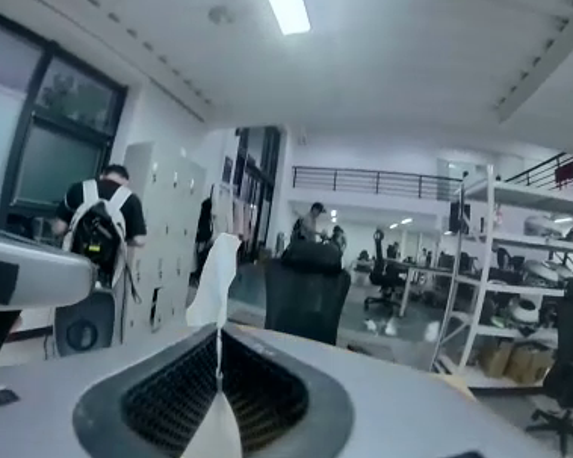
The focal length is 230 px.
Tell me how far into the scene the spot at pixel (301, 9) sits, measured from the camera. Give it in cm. Estimated at 106.1cm.
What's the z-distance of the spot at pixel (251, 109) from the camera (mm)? 2791mm from the camera.
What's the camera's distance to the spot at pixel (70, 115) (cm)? Depth: 133.6cm.
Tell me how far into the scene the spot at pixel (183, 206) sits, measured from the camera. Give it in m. Maybe 2.198m.
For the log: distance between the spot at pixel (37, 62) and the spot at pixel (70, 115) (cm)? Estimated: 58.8cm.
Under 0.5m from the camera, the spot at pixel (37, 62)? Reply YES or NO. NO
